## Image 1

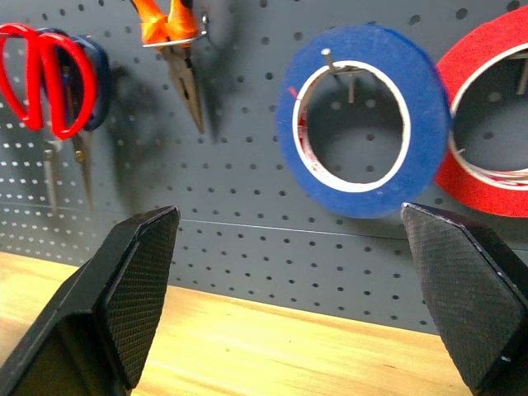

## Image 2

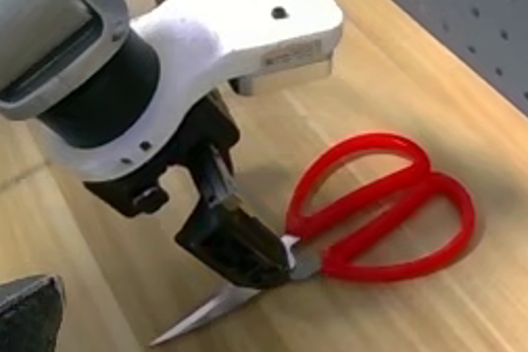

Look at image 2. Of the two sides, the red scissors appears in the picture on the right.
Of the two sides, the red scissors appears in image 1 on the left.
